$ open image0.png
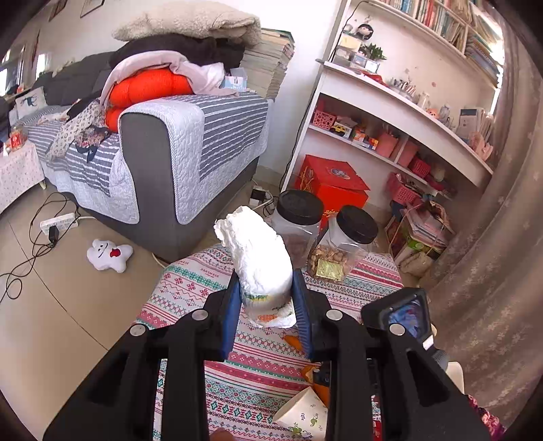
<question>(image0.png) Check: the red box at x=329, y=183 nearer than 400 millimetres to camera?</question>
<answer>no</answer>
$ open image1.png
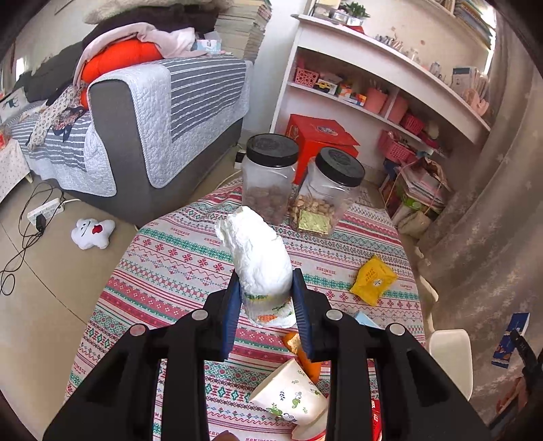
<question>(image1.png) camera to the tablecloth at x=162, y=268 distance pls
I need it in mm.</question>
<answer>313</answer>
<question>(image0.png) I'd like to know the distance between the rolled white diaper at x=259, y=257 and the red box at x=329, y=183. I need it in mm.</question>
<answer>822</answer>
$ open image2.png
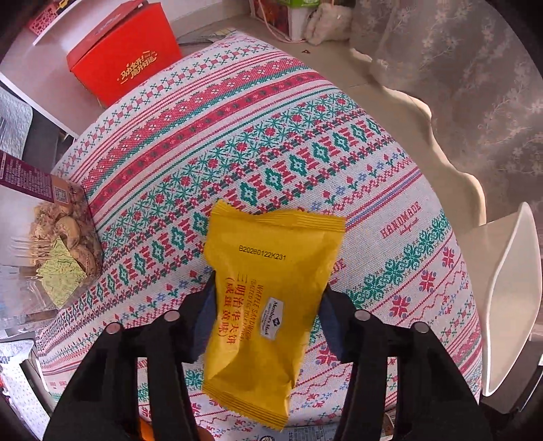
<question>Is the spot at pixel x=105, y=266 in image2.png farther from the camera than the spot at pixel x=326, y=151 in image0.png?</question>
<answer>no</answer>
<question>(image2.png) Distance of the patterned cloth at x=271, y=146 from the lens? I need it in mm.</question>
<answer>133</answer>
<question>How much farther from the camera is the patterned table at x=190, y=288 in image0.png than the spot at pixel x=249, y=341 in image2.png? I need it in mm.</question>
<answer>269</answer>
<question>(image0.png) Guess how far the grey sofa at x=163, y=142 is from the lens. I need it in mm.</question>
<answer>373</answer>
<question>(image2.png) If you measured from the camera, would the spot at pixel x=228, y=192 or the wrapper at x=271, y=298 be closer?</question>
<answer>wrapper at x=271, y=298</answer>
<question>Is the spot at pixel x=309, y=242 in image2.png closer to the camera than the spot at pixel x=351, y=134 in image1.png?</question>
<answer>yes</answer>
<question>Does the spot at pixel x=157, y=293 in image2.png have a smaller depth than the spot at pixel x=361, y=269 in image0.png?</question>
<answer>yes</answer>
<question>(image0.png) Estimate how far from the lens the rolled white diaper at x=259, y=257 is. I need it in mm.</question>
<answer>108</answer>
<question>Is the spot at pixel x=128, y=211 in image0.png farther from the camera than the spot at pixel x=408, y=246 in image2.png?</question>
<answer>yes</answer>
